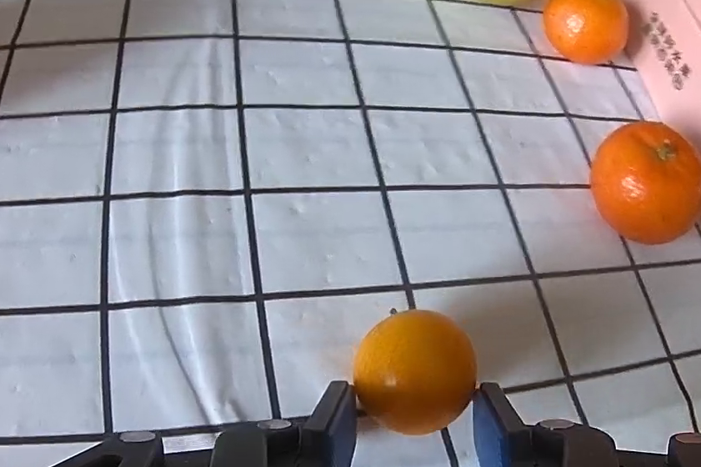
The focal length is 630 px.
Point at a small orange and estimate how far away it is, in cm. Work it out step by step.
Pixel: (413, 370)
Opposite edges: (370, 417), (459, 327)
Apparent size = √((459 − 370)² + (417 − 327)²) = 127 px
Real size ≈ 3.0 cm
Depth = focal length × real size ÷ apparent size = 630 × 3.0 ÷ 127 = 14.9 cm
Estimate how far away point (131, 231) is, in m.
0.181
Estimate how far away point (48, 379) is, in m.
0.150
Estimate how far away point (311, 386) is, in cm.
17.3
